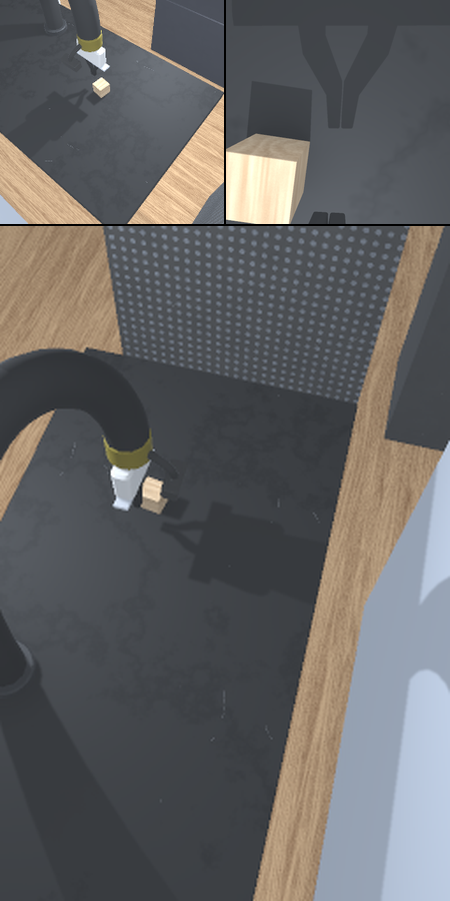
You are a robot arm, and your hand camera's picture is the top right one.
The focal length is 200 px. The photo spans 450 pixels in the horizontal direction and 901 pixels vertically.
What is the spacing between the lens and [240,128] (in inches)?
5.90

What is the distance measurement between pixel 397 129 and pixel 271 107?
9.3 cm

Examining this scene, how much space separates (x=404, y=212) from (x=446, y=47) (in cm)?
12.5

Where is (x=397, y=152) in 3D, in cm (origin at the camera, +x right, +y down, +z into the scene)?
(4.4, 3.0, 14.7)

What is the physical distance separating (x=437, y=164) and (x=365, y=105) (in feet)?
0.23

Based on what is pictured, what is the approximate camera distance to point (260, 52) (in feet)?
0.47

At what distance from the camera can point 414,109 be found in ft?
0.47

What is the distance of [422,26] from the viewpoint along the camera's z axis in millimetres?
135

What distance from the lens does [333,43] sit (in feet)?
0.46

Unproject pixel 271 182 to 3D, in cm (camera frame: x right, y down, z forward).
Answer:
(-3.6, 3.9, 11.1)

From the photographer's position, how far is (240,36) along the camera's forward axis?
141 mm

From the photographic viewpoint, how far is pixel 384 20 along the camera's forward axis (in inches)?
5.34

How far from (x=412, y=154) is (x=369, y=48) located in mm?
83

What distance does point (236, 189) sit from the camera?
11.3 cm

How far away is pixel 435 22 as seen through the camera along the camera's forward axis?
13.4 centimetres

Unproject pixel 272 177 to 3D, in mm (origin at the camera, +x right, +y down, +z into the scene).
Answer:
(-35, 36, 111)
